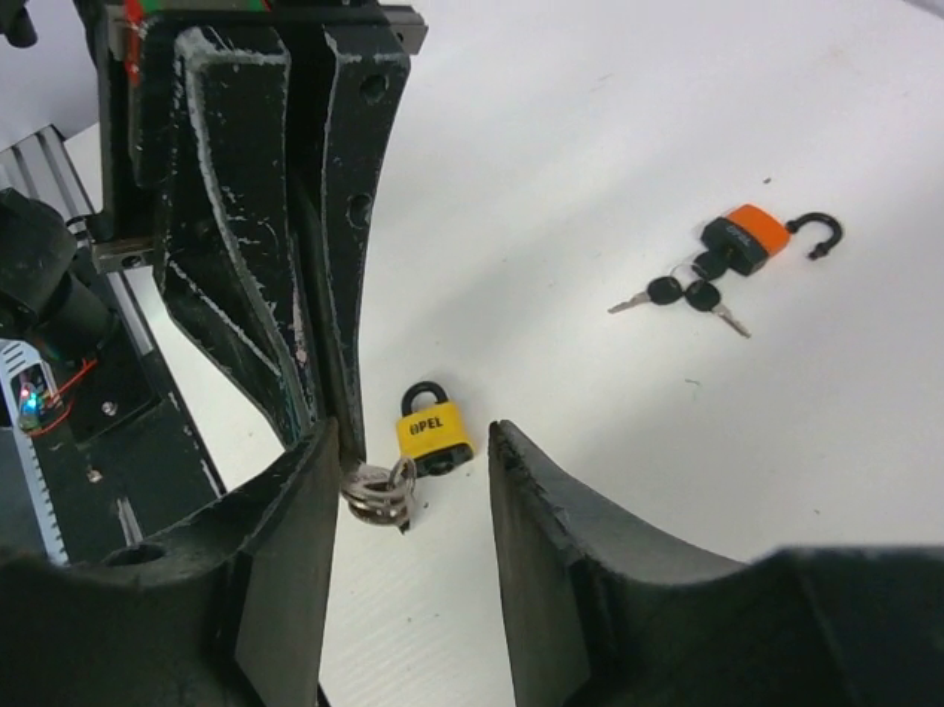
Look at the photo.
If I want a cropped picture showing the orange padlock @ (745, 240) without the yellow padlock @ (434, 429), should I cut from the right or left side?
left
Sweeping your gaze down the frame from its upper edge, which would you notice first, the yellow padlock @ (434, 429) or the orange padlock @ (745, 240)?
the orange padlock
Keeping the orange padlock @ (745, 240) visible while masking the yellow padlock @ (434, 429), from which side of the image should a card slide in: right or left?
left
In top-left-origin pixel coordinates, is the y of the orange padlock @ (745, 240) minus the y of the yellow padlock @ (434, 429) positive or negative?
negative
